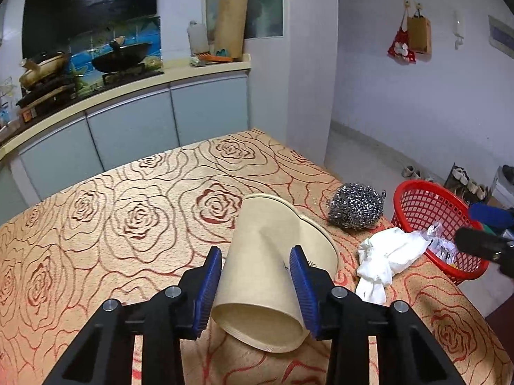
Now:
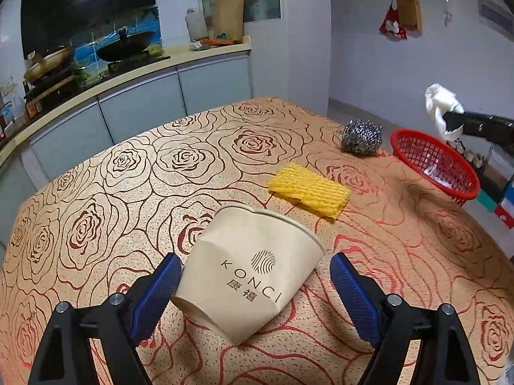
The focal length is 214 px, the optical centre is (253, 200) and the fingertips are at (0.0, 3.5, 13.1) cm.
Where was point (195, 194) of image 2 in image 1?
[138, 276]
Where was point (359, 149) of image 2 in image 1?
[350, 226]
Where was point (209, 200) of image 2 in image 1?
[150, 288]
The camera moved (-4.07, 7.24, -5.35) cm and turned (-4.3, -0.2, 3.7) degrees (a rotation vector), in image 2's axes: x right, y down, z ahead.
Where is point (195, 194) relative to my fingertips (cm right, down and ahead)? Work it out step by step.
Match in image 1: (138, 276)
Lens distortion: too large to triangulate
Depth by eye: about 23.1 cm
Right of the camera = (x - centre x) * depth / focal length = (195 - 253) * 23.1 / 214 = -6.3 cm
Down from the camera = (y - centre y) * depth / focal length = (194 - 200) * 23.1 / 214 = -0.6 cm
From the fingertips = (right, down, depth) - fingertips = (-6.3, -0.6, 23.1) - (0.0, 3.5, 13.1) = (-6.3, -4.1, 10.0) cm
Would closing now pinch that exact spot? no
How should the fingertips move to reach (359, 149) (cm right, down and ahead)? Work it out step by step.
Match in image 1: (350, 226)
Lens distortion: too large to triangulate
Depth by eye: about 25.8 cm
Right of the camera: about 14.2 cm
Down from the camera: about -6.8 cm
From the fingertips = (right, down, depth) - fingertips = (14.2, -6.8, 25.8) - (0.0, 3.5, 13.1) = (14.2, -10.3, 12.7) cm
Would closing now pinch that exact spot? no
